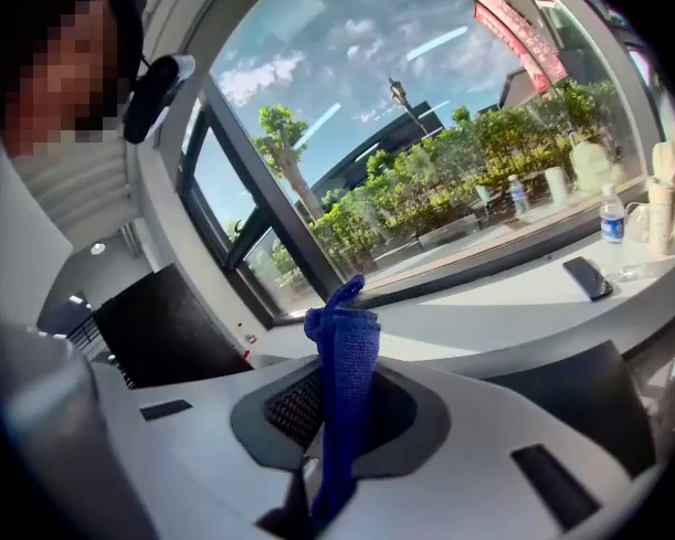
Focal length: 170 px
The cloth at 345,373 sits 8.3 cm from the camera.
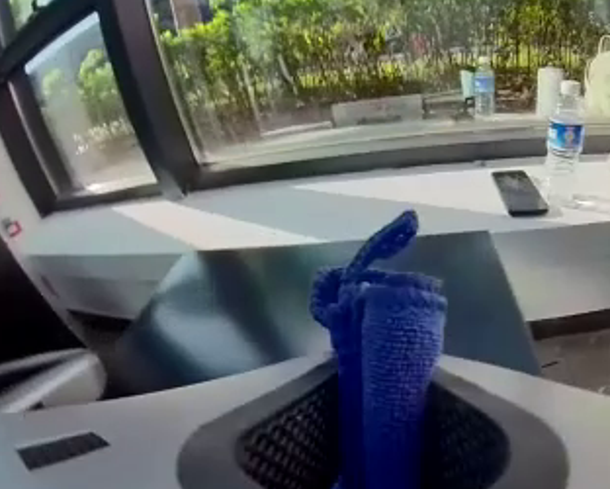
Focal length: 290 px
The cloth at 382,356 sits 8.2 cm from the camera.
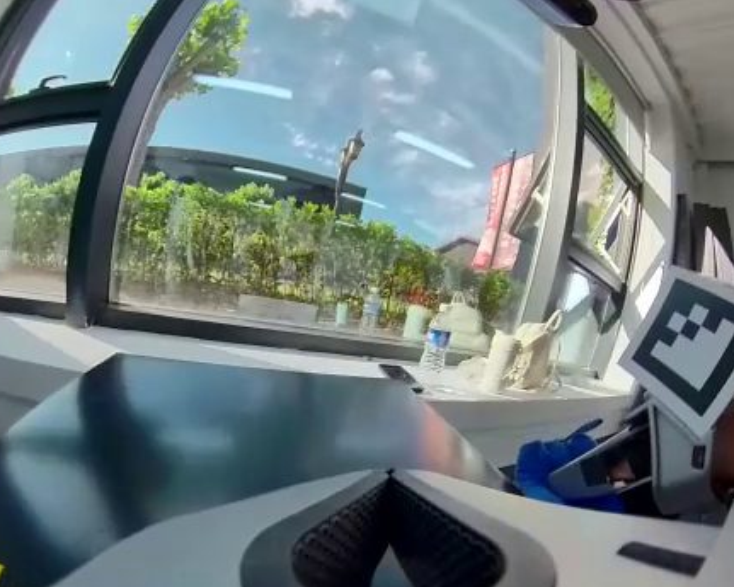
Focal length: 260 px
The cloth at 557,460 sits 15.1 cm from the camera.
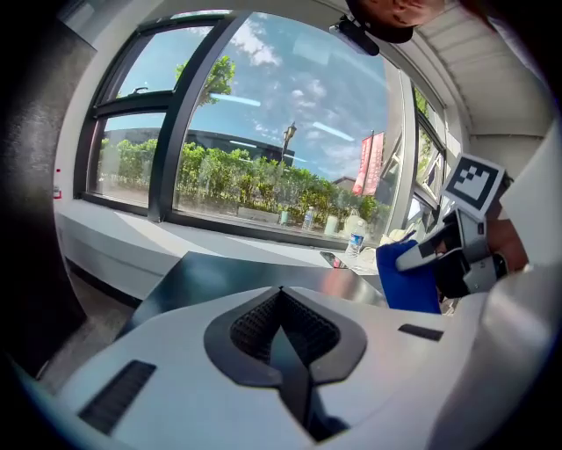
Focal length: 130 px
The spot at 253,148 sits 68.3 cm from the camera.
